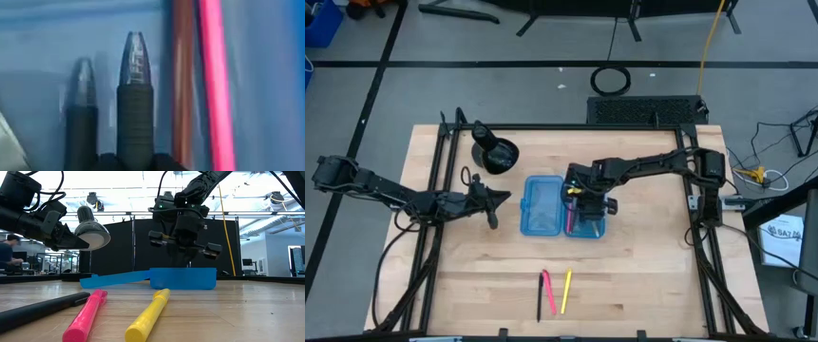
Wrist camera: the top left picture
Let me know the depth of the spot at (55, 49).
Looks like 0.121 meters.
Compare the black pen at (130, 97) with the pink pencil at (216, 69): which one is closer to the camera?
That's the black pen.
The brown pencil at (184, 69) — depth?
Looks like 0.131 meters.
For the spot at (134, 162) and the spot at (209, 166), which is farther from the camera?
That's the spot at (209, 166).
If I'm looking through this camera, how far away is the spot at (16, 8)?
Maybe 0.117 meters.
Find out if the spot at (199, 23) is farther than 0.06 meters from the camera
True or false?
True
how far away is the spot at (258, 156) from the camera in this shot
Somewhere near 0.148 meters.
